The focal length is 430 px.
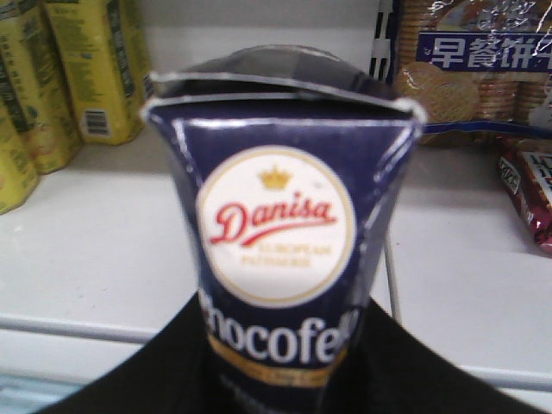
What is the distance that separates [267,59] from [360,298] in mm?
48

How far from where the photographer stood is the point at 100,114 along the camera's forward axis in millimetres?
417

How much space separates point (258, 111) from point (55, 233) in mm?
328

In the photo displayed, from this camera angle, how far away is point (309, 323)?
6.9 centimetres

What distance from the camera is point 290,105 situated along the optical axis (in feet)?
0.228

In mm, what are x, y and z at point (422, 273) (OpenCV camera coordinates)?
(100, 55, 294)

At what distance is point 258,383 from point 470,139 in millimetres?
396

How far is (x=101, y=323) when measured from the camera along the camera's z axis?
277 millimetres

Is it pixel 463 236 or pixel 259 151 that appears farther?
pixel 463 236

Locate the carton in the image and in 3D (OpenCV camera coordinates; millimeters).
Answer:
(280,233), at (1, 6, 68)

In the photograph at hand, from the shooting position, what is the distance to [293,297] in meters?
0.068

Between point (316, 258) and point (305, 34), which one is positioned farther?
point (305, 34)

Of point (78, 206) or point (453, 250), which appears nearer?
point (453, 250)

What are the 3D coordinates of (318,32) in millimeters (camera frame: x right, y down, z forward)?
(46, -177, 464)

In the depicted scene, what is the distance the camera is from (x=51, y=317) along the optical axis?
0.282 m

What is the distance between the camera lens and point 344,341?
0.239 feet

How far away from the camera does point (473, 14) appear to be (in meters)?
0.365

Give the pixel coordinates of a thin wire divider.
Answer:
(392,289)

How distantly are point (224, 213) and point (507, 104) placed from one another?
40.0 centimetres
